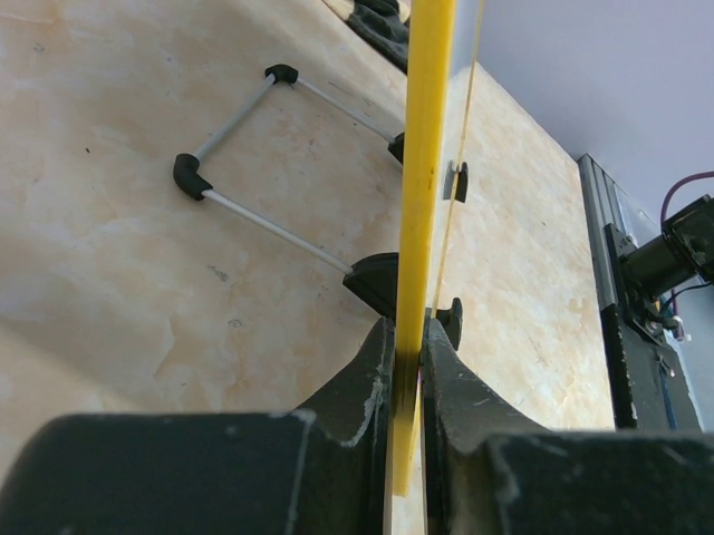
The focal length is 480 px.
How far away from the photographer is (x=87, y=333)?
183 millimetres

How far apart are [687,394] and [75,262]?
0.555 metres

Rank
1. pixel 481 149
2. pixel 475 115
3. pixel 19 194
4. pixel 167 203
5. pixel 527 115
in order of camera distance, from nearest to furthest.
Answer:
pixel 19 194 < pixel 167 203 < pixel 481 149 < pixel 475 115 < pixel 527 115

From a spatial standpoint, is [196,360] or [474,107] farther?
[474,107]

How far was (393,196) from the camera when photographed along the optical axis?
0.354 metres

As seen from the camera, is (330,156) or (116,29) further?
(330,156)

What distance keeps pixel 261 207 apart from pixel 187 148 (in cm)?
4.7

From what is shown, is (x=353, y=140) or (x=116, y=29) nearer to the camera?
(x=116, y=29)

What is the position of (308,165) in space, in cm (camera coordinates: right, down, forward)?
(-3.0, -6.6, 31.4)

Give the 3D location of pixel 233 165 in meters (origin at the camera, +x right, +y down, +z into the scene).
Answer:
(-0.067, -0.057, 0.276)

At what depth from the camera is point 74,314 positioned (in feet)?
0.605

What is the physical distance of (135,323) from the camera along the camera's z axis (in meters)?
0.196

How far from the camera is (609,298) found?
498mm

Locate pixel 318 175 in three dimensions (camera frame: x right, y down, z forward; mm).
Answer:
(-24, -59, 316)

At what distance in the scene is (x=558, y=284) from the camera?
0.446 m

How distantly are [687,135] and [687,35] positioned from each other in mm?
159

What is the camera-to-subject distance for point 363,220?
1.044 feet

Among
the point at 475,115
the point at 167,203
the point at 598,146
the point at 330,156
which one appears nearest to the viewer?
the point at 167,203

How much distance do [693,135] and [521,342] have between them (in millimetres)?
634

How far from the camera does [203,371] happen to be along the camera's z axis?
0.200 meters

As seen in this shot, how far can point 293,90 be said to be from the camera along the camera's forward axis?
353 millimetres

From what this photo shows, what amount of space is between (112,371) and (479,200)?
0.343 meters

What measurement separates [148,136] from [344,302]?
129 millimetres
